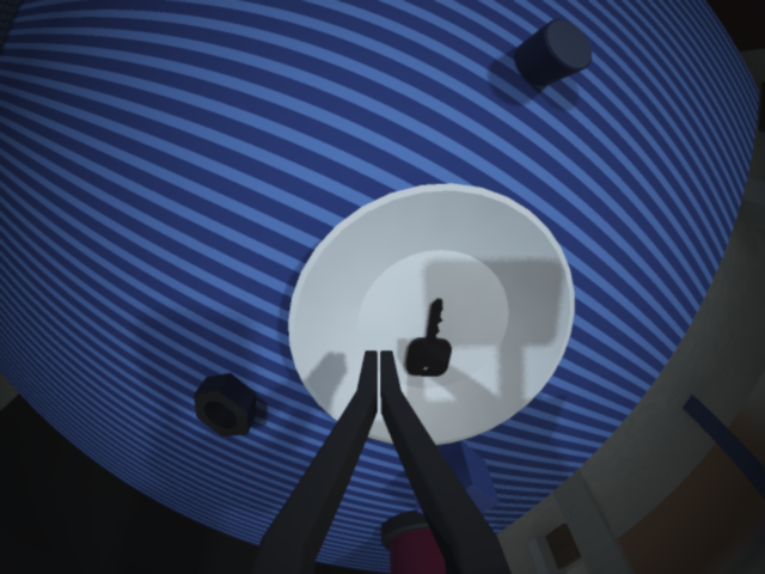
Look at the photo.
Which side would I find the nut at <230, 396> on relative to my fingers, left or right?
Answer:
Left, I think.
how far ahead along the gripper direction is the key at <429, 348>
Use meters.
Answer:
0.042 meters more.
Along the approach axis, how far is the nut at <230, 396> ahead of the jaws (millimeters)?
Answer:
Estimated 28 millimeters.
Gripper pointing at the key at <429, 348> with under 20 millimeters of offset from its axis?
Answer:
no
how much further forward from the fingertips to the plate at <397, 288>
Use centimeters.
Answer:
4.6 centimeters or so.
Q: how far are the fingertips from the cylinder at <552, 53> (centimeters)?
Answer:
Estimated at 15.5 centimeters.
